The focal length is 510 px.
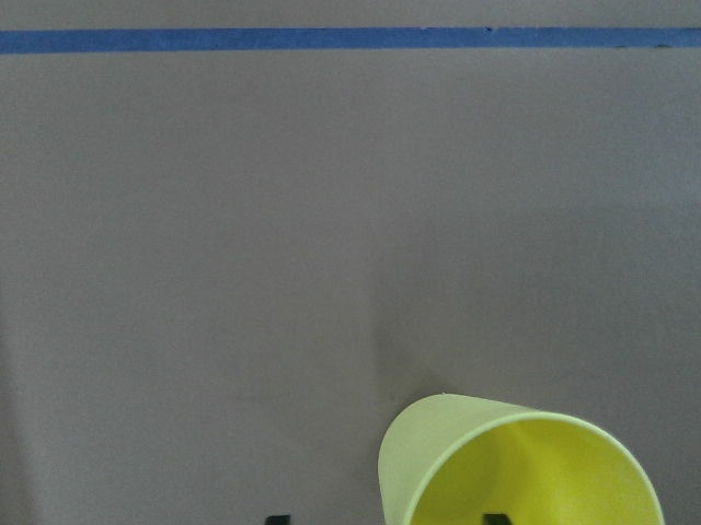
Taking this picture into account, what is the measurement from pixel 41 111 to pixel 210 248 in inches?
3.46

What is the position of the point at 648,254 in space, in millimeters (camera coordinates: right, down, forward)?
(138, -5, 236)

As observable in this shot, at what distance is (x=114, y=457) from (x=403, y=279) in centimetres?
13.6

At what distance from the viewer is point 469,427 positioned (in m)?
0.156

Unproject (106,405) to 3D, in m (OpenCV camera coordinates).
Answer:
(-0.096, 0.055, 0.201)

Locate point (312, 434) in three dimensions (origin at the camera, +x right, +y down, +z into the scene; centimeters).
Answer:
(-1.6, 7.0, 21.0)

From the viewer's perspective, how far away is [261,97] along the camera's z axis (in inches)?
8.58

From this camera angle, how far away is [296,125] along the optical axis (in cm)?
21.9

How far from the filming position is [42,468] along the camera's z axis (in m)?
0.196

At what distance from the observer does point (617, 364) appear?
230 mm

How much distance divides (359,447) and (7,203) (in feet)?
0.567

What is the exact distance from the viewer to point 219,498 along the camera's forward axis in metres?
0.204

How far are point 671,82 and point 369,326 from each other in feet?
0.618

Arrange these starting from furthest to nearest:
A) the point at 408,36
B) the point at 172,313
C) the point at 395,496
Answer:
the point at 408,36 > the point at 172,313 > the point at 395,496

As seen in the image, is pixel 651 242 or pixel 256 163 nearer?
pixel 256 163

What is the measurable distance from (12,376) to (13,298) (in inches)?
1.20

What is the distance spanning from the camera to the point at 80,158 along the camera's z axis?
0.677ft

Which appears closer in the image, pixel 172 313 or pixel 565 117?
pixel 172 313

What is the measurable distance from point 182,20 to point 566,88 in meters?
0.175

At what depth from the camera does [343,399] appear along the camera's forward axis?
213 millimetres

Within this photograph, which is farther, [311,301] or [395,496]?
[311,301]

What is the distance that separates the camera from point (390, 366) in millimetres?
217

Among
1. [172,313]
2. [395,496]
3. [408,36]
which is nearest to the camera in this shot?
[395,496]
